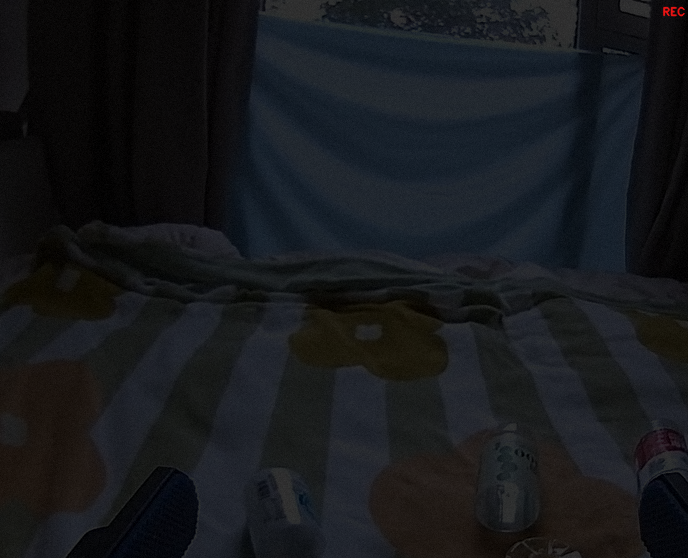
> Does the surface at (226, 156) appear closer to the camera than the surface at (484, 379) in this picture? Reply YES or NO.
NO
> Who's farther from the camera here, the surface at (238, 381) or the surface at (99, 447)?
the surface at (238, 381)
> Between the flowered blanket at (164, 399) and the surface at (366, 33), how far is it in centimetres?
102.3 centimetres
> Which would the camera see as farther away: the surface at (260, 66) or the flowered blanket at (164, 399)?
the surface at (260, 66)
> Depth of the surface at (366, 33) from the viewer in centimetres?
124.3 centimetres
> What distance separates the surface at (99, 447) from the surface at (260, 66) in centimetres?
103.7 centimetres
